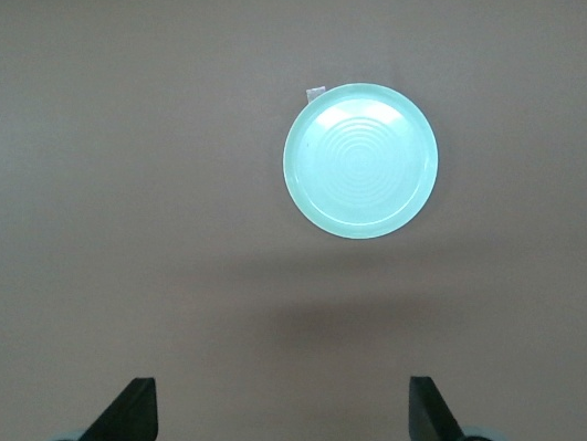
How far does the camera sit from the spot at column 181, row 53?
20.9 inches.

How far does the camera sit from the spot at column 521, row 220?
20.1 inches.

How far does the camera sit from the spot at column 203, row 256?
22.3 inches.

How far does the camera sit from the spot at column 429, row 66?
19.6 inches.

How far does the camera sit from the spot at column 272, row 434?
23.3 inches.

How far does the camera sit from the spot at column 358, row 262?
21.4 inches.

